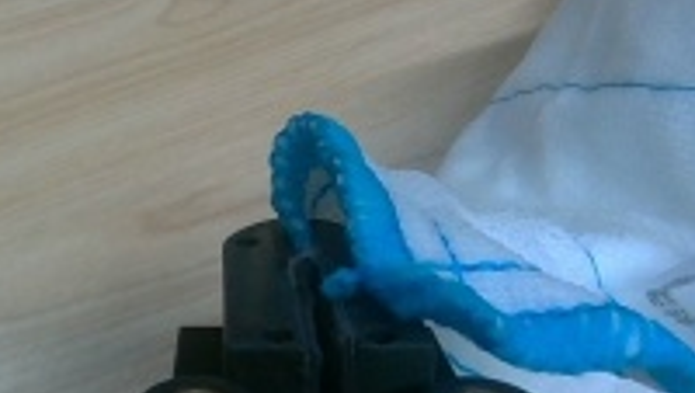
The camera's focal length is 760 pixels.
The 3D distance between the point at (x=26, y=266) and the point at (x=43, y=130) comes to 0.036 m.
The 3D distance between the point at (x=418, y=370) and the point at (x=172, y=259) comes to 0.089 m.
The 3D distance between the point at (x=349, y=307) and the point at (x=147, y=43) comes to 0.126 m.
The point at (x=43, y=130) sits 0.168 m from the camera.
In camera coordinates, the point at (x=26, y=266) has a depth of 0.148 m.
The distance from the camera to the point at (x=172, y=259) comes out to 0.157 m.
